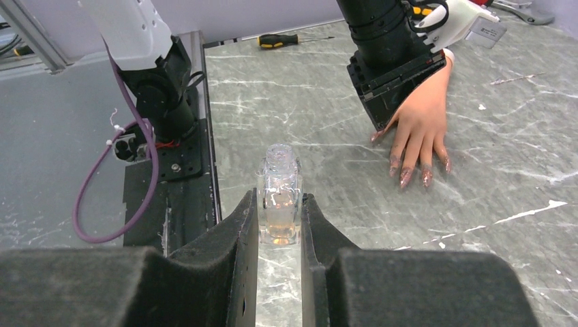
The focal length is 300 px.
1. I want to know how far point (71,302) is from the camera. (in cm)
Close to 3.0 centimetres.
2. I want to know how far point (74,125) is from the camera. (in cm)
Close to 50.8 centimetres.
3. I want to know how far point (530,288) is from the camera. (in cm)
Close to 31.7 centimetres.
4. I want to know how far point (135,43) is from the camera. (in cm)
Close to 33.0 centimetres.
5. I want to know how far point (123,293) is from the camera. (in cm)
Close to 3.0 centimetres.
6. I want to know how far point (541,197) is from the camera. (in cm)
Close to 37.8 centimetres.
